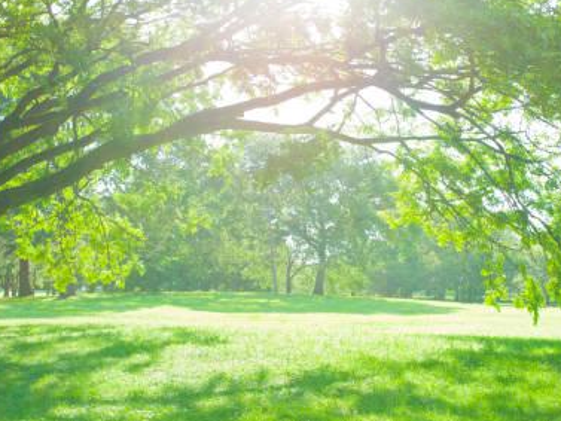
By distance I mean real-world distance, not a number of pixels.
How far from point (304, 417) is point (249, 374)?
8.24 feet

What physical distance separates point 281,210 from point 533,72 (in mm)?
40826

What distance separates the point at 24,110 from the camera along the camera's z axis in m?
13.1

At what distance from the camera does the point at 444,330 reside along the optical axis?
58.6ft

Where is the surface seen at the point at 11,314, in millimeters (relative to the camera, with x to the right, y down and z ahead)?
(-12637, 4894, 26014)

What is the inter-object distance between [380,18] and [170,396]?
21.7 ft

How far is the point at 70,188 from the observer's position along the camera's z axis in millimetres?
17000

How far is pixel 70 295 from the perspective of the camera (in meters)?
42.0

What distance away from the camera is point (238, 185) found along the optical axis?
144 feet

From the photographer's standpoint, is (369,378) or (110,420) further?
(369,378)

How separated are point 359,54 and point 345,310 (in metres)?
25.6

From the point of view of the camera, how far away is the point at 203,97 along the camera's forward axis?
1542cm

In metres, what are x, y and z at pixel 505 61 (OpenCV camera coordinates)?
(3.07, -2.03, 7.86)

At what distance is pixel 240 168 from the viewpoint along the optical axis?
45.1 metres

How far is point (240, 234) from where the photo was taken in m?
50.9

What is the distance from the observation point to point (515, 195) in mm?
10577

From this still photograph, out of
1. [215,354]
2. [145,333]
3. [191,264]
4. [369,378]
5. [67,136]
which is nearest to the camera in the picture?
[369,378]

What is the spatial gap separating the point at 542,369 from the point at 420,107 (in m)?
5.03

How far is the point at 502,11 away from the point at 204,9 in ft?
18.8

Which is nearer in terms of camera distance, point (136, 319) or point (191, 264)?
point (136, 319)

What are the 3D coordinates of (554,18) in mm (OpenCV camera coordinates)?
(3987, -2788, 8413)

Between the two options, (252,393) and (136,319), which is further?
(136,319)

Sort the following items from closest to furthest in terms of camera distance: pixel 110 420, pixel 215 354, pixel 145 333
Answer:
pixel 110 420 → pixel 215 354 → pixel 145 333
